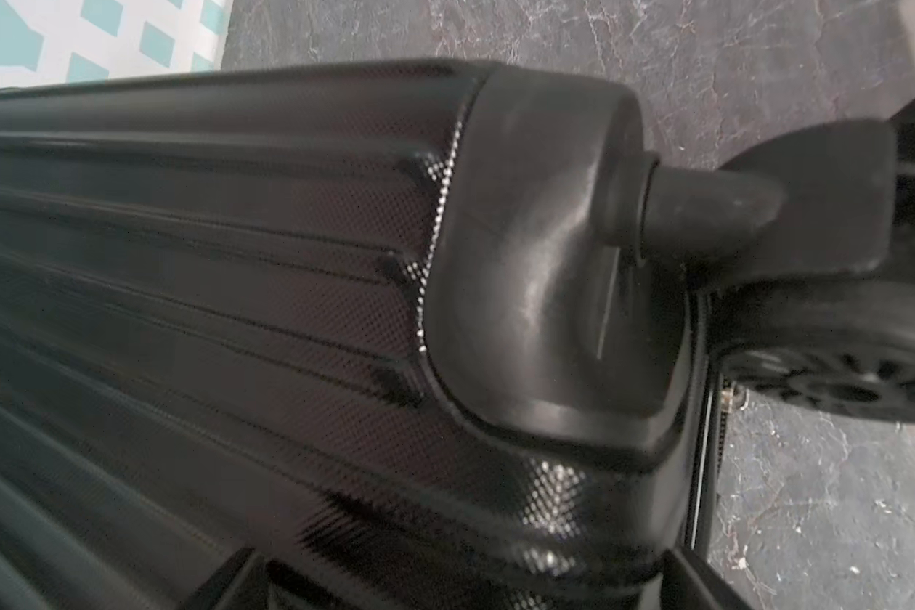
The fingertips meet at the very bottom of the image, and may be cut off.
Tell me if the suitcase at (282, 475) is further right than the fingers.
Nope.
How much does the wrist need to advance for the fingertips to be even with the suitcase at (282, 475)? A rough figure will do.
0.02 metres ahead.
